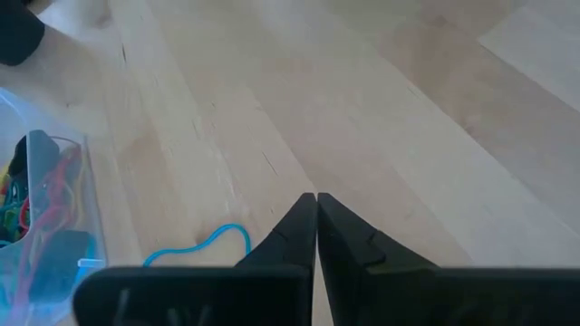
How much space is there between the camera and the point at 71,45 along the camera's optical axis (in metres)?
0.378

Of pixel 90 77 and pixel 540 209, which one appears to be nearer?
pixel 540 209

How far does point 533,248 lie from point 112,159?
31.6 centimetres

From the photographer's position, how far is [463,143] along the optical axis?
17.1cm

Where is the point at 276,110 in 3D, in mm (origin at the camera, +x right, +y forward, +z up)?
(-10, 226, 40)

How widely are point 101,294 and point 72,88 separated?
0.399 meters

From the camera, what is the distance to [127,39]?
1.108 ft

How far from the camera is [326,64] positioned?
0.226 m

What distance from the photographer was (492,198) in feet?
0.512

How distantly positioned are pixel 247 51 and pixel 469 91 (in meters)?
0.178

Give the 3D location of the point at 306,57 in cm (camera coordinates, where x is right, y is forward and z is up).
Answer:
(1.3, 23.5, 8.5)

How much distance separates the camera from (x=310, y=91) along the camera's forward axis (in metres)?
0.222

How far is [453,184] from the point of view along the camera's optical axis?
0.542ft

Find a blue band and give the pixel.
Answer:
(213, 239)

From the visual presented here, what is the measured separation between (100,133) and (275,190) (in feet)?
0.679

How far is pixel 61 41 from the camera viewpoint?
0.392 m

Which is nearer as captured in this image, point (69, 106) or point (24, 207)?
point (24, 207)

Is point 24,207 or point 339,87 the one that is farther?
point 24,207
